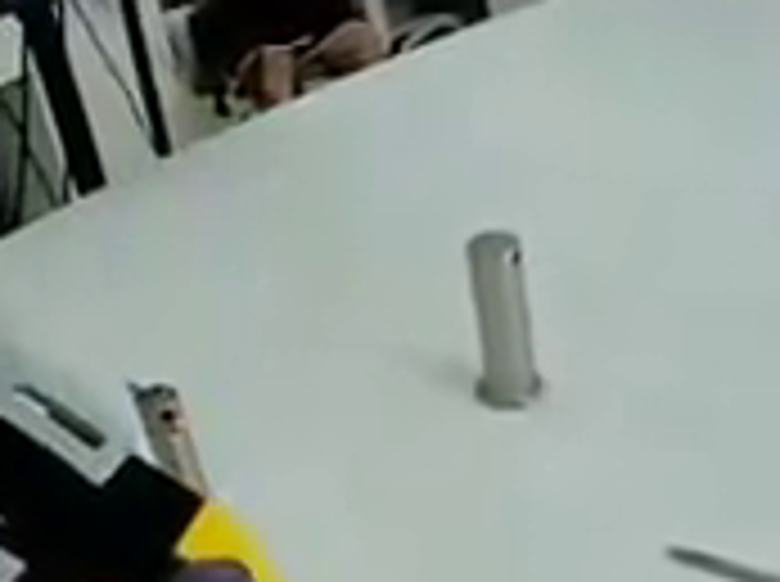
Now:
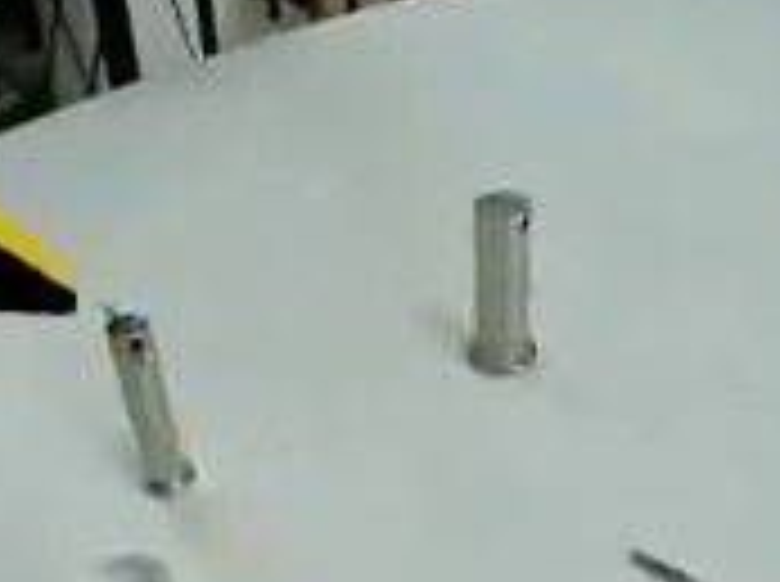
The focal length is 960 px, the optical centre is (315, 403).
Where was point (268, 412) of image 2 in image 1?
[294, 471]
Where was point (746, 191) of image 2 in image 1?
[715, 205]
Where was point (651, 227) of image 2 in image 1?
[631, 251]
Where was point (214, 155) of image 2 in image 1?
[198, 242]
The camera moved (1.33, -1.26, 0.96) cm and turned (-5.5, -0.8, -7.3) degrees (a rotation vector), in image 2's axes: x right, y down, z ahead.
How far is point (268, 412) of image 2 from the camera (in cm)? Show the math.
Match in image 1: (294, 471)
Lens distortion: small
Without the rotation = (294, 471) rotated by (5.5, 0.8, 7.3) degrees = (305, 377)
Disparity in x = 305 − 268 = 37 px
Pixels from centre = 305 − 315 = -10 px
Depth = (focal length × move right − pixels from centre × move ahead) / disparity = (960 × 1.33 − (-10) × 0.96) / 37 = (1276.8 − (-9.6)) / 37 = 1286.4 / 37 = 34.8 cm
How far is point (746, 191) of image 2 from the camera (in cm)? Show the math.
Match in image 1: (715, 205)
Lens distortion: too large to triangulate
Depth ≈ 44.9 cm
